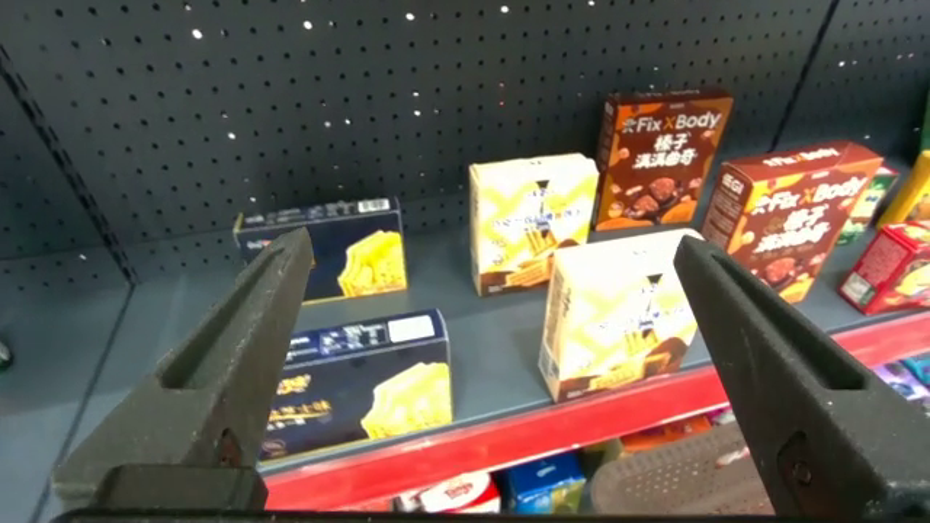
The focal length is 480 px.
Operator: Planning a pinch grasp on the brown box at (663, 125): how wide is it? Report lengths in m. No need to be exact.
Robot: about 0.15 m
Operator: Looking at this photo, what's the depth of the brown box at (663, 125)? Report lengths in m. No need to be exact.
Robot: about 0.56 m
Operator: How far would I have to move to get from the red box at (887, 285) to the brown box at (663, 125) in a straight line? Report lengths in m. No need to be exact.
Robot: about 0.28 m
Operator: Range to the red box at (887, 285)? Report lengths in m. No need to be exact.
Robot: about 0.49 m
